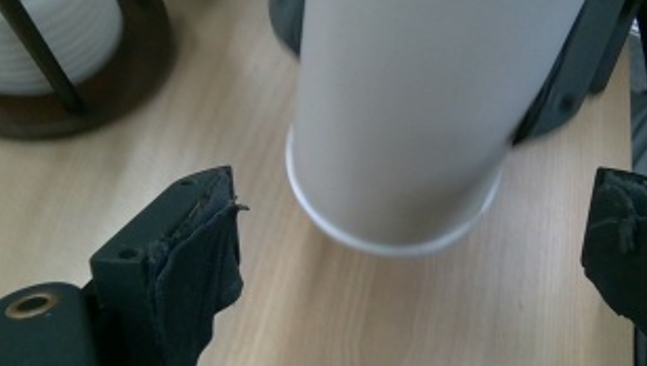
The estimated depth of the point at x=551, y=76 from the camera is 9.9 cm.
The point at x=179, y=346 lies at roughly 7.6 cm from the camera.
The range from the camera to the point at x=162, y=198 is 8.5 cm.
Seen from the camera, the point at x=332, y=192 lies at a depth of 13.1 cm.
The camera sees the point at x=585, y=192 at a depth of 24.2 cm.
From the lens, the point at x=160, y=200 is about 8.4 cm away.
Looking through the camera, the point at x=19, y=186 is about 20.3 cm away.
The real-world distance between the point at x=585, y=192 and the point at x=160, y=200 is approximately 23.5 cm.
